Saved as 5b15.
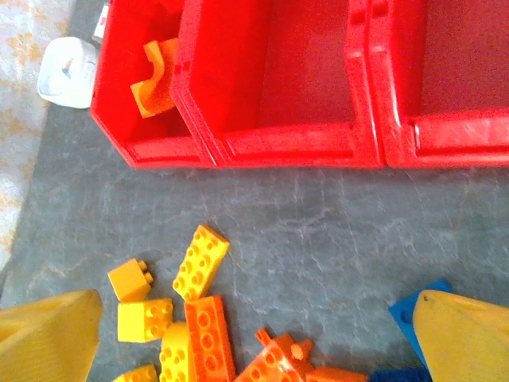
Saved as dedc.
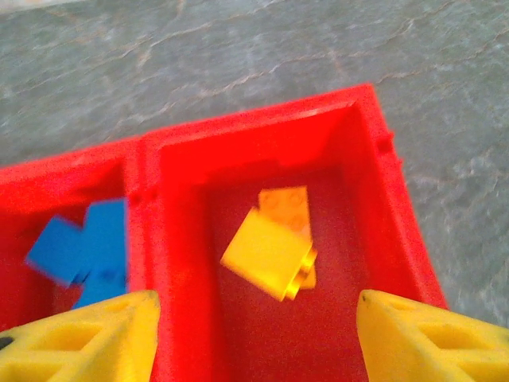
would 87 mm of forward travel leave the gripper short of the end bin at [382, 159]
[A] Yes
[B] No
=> B
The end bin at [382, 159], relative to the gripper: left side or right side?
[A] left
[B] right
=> B
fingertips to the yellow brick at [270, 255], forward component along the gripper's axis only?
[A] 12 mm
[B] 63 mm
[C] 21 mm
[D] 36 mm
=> B
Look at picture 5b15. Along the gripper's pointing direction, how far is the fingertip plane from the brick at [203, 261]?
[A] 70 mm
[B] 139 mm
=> B
